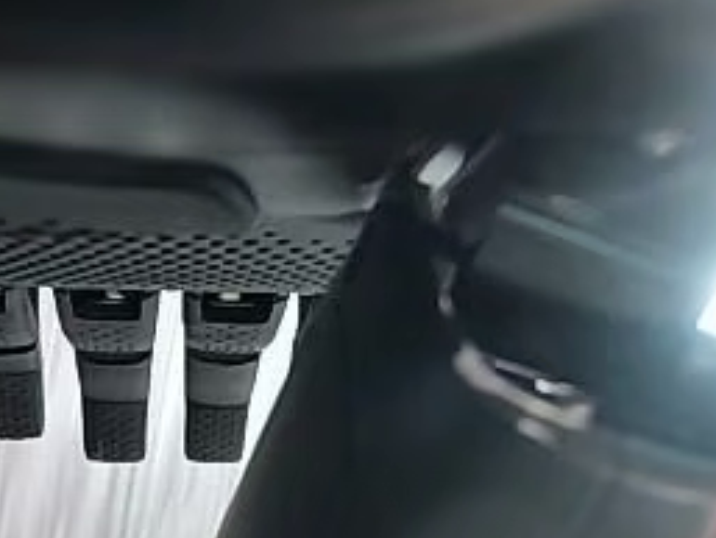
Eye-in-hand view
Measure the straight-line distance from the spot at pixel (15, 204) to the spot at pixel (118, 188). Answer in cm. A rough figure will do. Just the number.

1

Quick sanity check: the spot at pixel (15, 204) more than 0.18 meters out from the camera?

no

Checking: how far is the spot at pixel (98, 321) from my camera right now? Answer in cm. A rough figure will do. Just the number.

15

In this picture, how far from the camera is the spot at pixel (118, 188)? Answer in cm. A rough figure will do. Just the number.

7

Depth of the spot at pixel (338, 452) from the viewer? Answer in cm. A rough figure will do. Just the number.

6

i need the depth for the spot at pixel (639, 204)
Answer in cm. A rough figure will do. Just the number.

7

